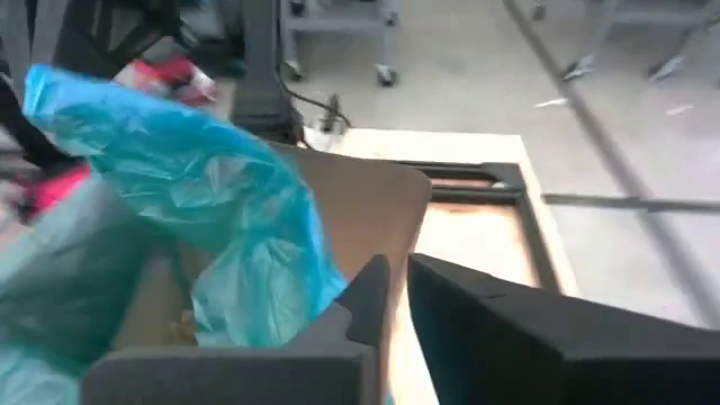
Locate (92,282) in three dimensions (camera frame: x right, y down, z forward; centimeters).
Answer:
(-16.9, 4.9, 22.7)

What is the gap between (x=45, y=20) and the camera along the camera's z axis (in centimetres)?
13.0

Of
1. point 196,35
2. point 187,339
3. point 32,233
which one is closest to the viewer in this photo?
point 32,233

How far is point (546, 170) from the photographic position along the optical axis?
1.743 meters

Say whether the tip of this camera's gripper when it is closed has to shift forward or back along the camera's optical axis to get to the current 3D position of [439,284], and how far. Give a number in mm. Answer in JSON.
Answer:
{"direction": "back", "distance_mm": 26}

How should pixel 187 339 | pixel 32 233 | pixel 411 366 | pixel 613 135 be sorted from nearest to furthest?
pixel 32 233 → pixel 187 339 → pixel 411 366 → pixel 613 135

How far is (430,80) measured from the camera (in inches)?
91.02

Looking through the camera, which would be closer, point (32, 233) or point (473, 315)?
point (473, 315)

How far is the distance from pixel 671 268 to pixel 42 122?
1830 millimetres

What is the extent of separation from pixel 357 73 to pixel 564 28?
6.025ft

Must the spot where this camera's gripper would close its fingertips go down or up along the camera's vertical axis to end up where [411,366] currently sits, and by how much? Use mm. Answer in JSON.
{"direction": "down", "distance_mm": 150}

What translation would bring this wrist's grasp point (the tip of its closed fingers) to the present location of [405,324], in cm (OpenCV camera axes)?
(4.0, 11.6, 30.3)

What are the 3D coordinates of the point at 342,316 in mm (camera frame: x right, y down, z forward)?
(-4, 21, 69)

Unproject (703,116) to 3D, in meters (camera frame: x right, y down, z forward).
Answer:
(1.973, -0.513, 2.082)

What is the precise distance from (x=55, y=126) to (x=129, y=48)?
0.054m

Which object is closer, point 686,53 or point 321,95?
point 321,95

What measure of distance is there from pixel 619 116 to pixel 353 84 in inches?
61.36

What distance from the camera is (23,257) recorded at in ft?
0.636

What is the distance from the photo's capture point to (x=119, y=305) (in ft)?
0.821

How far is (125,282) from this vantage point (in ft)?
0.820

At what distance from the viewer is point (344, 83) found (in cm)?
226.4

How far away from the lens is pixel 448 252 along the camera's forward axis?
0.484 meters

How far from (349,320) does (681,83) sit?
3.176m

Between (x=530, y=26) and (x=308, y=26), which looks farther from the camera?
(x=530, y=26)

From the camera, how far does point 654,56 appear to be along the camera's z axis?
2.575m

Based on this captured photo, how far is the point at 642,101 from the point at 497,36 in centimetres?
113.2

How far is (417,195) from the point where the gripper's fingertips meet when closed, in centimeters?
14.0
